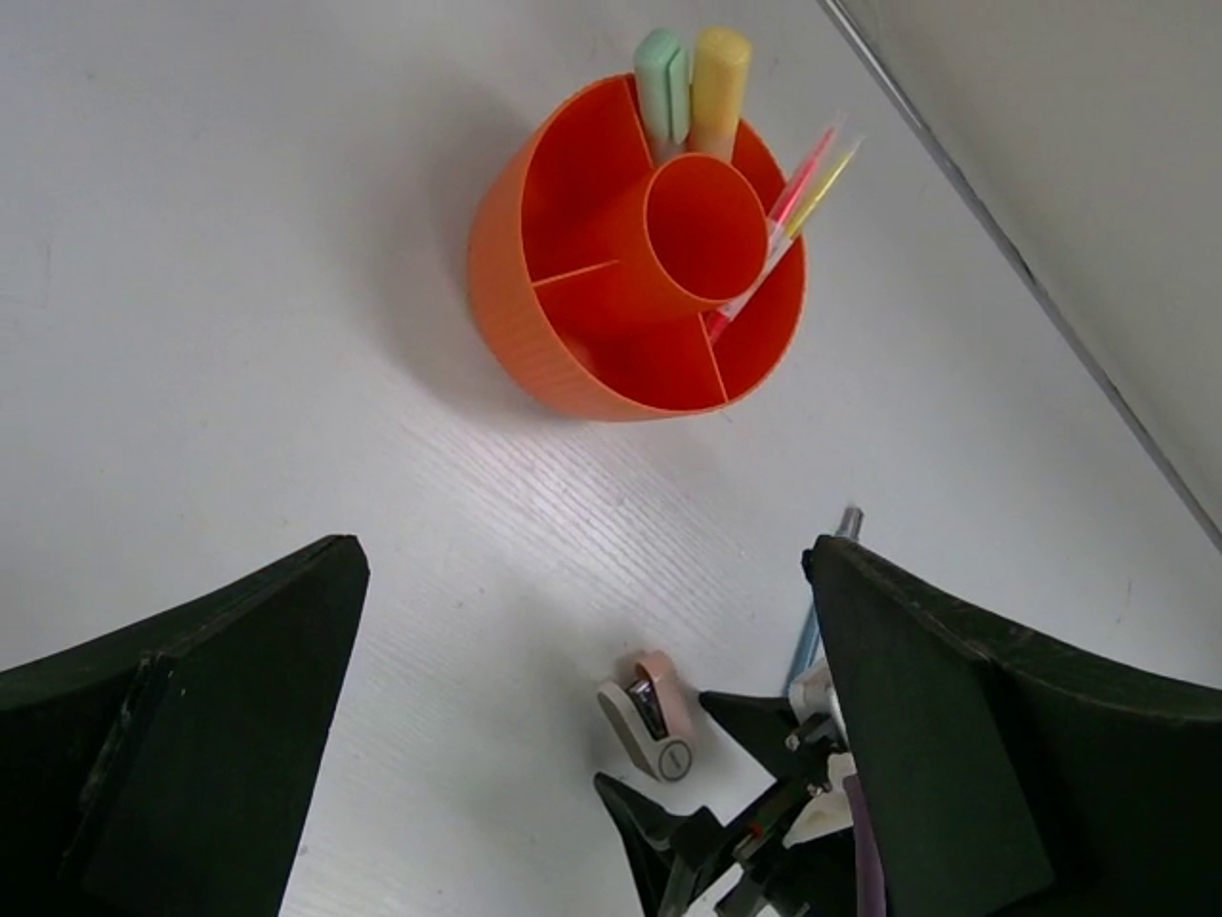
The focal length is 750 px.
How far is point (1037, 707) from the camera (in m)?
0.071
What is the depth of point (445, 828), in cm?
36.5
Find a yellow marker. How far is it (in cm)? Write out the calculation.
Pixel: (722, 48)
Endpoints: (692, 87), (743, 96)
Apparent size = √((743 − 692)² + (96 − 87)²) = 52 px
Physical size ≈ 2.2 cm
Distance from the camera = focal length × physical size ÷ apparent size = 750 × 2.2 ÷ 52 = 31.7 cm
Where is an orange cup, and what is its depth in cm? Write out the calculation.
Pixel: (600, 256)
Endpoints: (486, 198), (794, 327)
Apparent size = √((794 − 486)² + (327 − 198)²) = 334 px
Physical size ≈ 15.4 cm
Distance from the camera = focal length × physical size ÷ apparent size = 750 × 15.4 ÷ 334 = 34.6 cm
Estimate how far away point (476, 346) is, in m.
0.378
